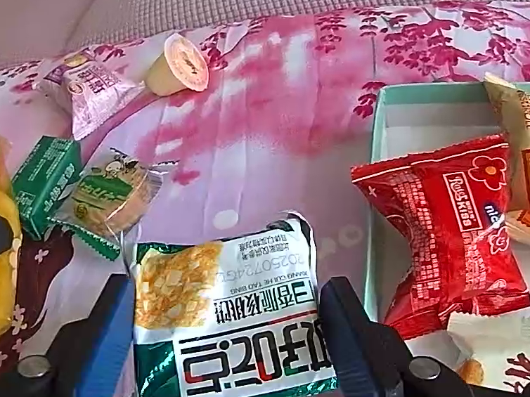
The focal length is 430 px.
Is the gripper opening of 60 millimeters too narrow to fit around the jelly cup? (yes/no)
No
The teal tray located at (x=364, y=237) doesn't move. Which way, right or left, does the jelly cup need to travel in the image to reach it?
Right
Horizontal direction for moving the teal tray located at (x=364, y=237) to the green-and-white snack packet? (left/right)
Left
Against the green-and-white snack packet as a reference, what is the depth of the teal tray located at (x=364, y=237) relative to the camera? Answer farther or closer.
Farther
Against the jelly cup, is the green-and-white snack packet nearer to or farther from the camera? Reply closer or farther.
Closer
Direction in the image for moving the green-and-white snack packet to the jelly cup? Answer up or down.
Up
To reach the teal tray located at (x=364, y=237) in this image, which way should the jelly cup go vertically?
Down
